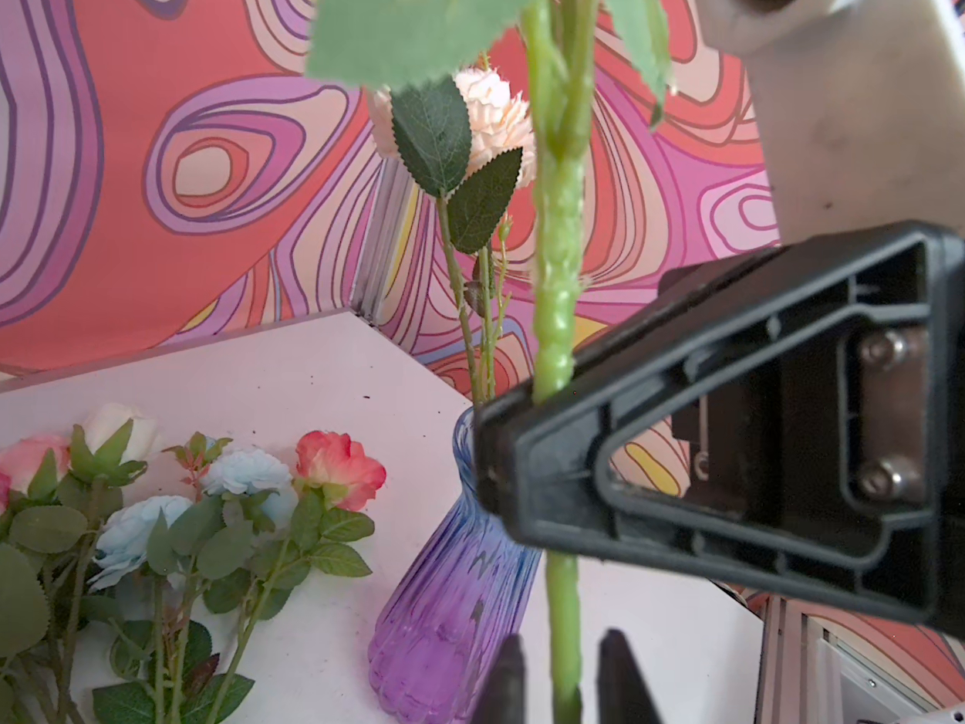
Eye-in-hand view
Question: Fingertips to the vase: how far?
Answer: 0.270m

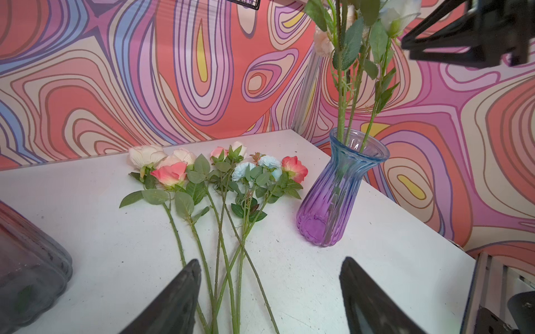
Question: Fingertips to the purple vase located at [324, 212]: how far?
Answer: 0.298m

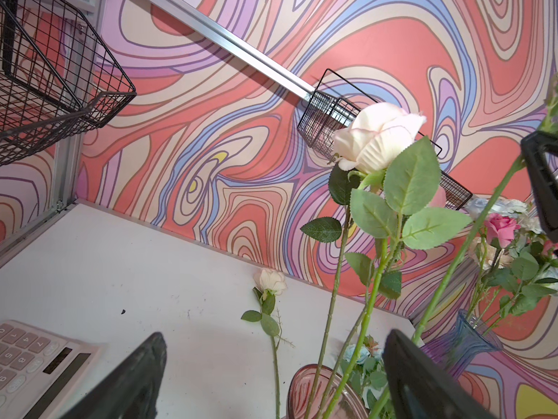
Question: Fingertips to the pink vase located at [350, 414]: how far?
Answer: 0.232m

